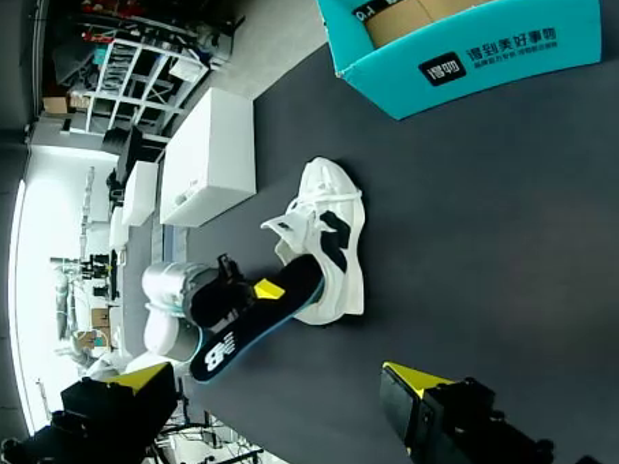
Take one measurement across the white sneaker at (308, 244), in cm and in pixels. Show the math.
Physical span ≈ 14.3 cm
Endpoints: (277, 253), (361, 230)
Apparent span = √((361 - 277)² + (253 - 230)²) = 87 px
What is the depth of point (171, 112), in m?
3.864
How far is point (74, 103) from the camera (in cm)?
316.3
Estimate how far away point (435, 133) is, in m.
0.355
